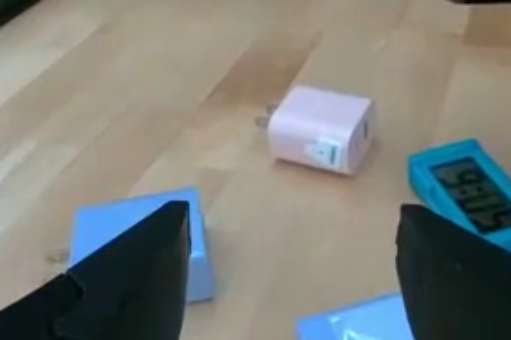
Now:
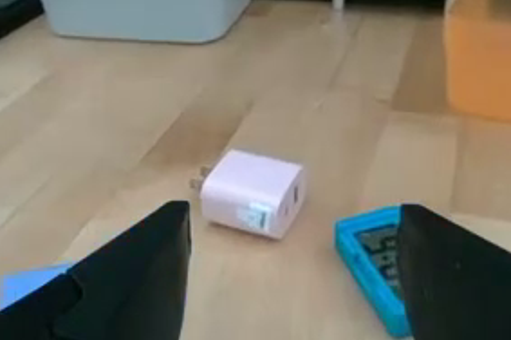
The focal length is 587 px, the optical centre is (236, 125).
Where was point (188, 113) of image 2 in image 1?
[250, 53]
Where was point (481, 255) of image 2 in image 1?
on the gripper
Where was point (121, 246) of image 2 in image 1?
on the gripper
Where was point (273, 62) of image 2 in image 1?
[336, 0]
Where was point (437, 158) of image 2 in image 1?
out of view
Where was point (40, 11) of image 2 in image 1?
out of view
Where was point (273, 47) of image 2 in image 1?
out of view
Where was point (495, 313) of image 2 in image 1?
on the gripper
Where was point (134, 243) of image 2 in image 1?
on the gripper
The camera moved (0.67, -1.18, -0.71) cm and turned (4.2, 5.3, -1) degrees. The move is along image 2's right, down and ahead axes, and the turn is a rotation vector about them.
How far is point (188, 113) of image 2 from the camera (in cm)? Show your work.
In image 1: (250, 53)
Lens distortion: small
Without the rotation = (250, 53) rotated by (-4.2, -5.3, 1) degrees = (197, 96)
Shift in y = 96 − 113 = -17 px
Pixels from centre = 96 − 125 = -29 px
Depth = (focal length × move down − pixels from centre × move ahead) / shift = (587 × (-1.18) − (-29) × (-0.71)) / (-17) = (-692.66 − 20.59) / (-17) = -713.25 / (-17) = 42.0 cm
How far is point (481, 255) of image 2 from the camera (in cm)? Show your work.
In image 1: it moves with the camera, so can't triangulate
Depth ≈ 8.1 cm
